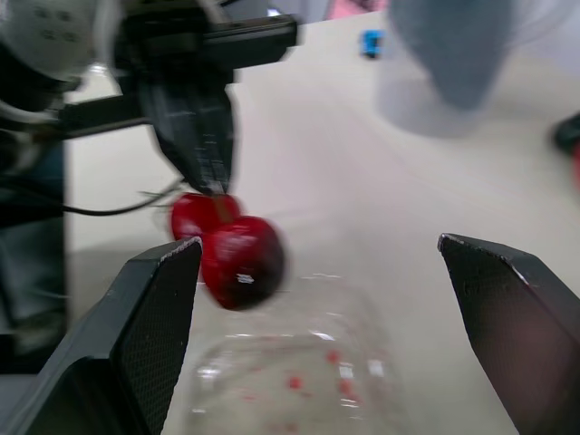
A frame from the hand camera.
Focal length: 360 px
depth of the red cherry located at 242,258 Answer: The red cherry located at 242,258 appears at a camera distance of 101 mm.
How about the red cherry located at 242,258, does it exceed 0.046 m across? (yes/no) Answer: No
